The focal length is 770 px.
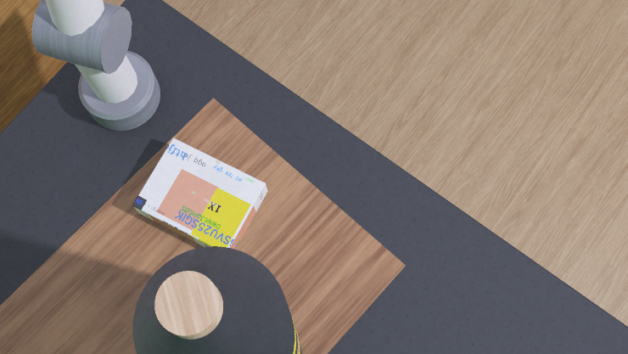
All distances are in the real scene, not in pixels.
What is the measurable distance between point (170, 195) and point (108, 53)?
5.55 inches

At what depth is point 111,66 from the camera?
0.604 metres

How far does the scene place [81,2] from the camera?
55.2 centimetres

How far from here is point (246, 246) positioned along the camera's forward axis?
0.682 metres

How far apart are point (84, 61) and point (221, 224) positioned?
177 mm

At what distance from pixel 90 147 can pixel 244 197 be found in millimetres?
161

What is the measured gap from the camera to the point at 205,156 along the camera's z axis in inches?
26.77

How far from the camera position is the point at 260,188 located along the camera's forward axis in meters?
0.670

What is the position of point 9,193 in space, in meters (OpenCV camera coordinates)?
(-0.278, 0.015, 0.701)

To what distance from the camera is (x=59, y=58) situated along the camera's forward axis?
59.7 centimetres

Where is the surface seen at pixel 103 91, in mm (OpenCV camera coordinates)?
(-183, -74, 664)

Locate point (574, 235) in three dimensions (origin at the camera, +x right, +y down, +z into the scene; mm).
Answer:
(535, 120, 1587)

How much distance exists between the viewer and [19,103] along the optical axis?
115.9cm

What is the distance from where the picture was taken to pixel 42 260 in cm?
68.2

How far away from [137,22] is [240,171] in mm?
199

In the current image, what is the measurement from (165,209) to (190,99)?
0.388ft

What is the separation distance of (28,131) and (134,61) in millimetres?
123

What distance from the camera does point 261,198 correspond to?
68.6cm
